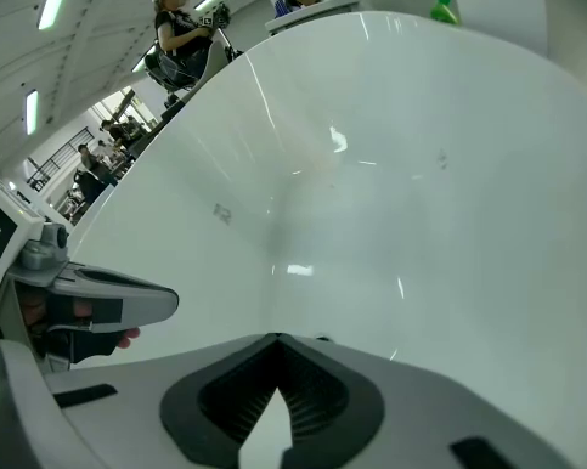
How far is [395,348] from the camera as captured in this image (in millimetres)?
303

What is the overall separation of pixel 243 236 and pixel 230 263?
99 mm

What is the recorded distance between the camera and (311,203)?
0.635 meters

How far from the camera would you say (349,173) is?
660 millimetres

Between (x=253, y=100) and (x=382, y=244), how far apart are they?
0.681 meters

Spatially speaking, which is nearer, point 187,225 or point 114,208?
point 114,208

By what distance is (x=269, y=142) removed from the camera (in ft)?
2.237

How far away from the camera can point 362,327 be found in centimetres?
36.0

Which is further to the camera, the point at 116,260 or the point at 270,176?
the point at 270,176

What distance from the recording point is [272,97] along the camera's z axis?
0.636m

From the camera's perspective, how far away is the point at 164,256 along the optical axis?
30.2cm

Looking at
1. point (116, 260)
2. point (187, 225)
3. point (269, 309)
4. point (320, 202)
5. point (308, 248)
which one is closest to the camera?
point (116, 260)

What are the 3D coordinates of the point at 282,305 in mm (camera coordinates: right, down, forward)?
(-27, 184, 454)

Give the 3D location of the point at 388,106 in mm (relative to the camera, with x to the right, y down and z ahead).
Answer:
(313, -417, 508)

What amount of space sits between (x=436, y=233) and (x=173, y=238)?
1.979 feet

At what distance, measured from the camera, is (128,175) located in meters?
0.262

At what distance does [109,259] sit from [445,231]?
687mm

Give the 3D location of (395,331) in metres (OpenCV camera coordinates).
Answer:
(0.212, 0.192, 0.324)

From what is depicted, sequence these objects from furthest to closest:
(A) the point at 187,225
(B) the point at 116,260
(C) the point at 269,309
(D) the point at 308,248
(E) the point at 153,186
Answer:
(D) the point at 308,248, (C) the point at 269,309, (A) the point at 187,225, (E) the point at 153,186, (B) the point at 116,260

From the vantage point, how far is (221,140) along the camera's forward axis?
0.519 metres

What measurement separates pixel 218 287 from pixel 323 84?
0.773m

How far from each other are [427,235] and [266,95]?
73.0cm

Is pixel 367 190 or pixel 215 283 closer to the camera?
pixel 215 283
